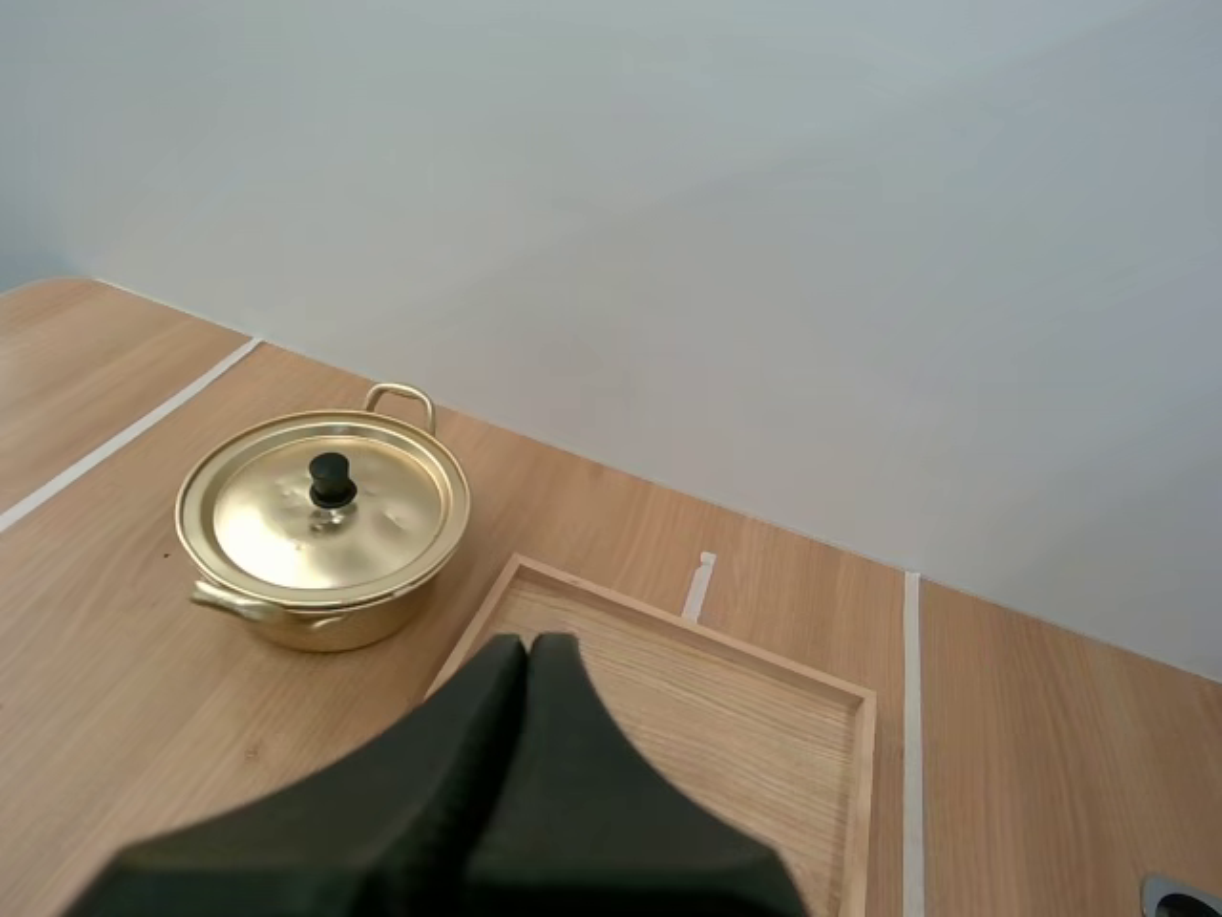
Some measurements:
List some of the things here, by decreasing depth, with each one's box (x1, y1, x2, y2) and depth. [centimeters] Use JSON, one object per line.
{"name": "wooden tray", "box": [430, 556, 876, 917], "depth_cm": 45.2}
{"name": "gold pot with lid", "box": [176, 384, 472, 651], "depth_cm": 42.9}

